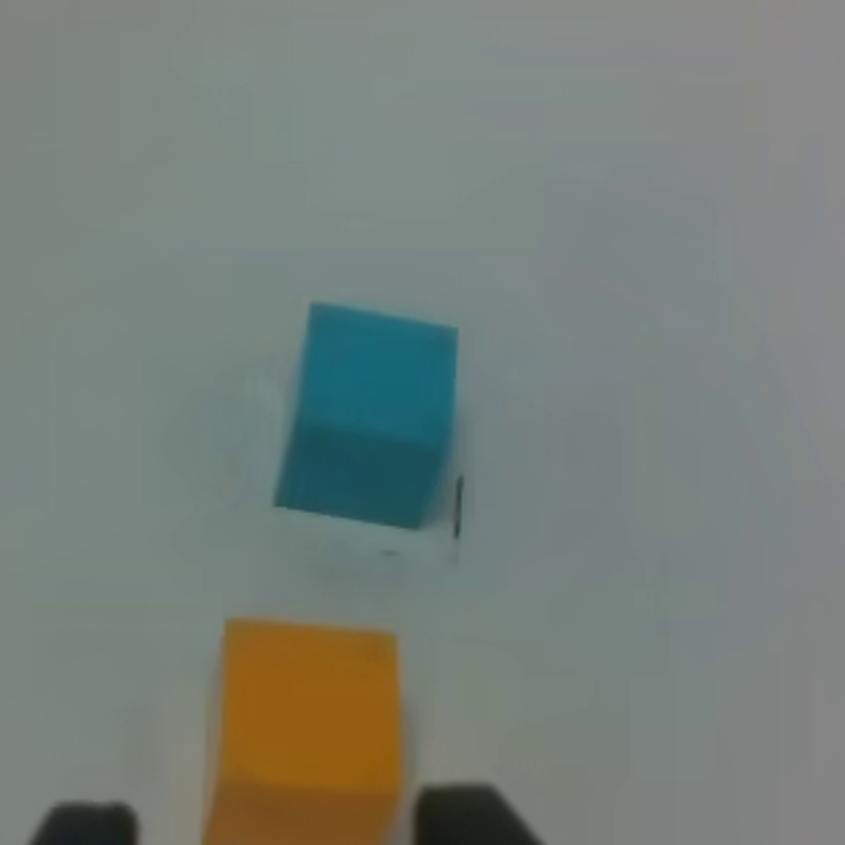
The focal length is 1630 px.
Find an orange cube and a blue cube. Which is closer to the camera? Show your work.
Orange cube: pixel (307, 741), depth ≈ 35.0 cm
Blue cube: pixel (368, 419), depth ≈ 41.0 cm
Compare the depths: 35.0 < 41.0
Closer to the camera: orange cube
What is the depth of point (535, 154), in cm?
54.7
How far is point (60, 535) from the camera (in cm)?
42.6
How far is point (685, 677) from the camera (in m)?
0.422
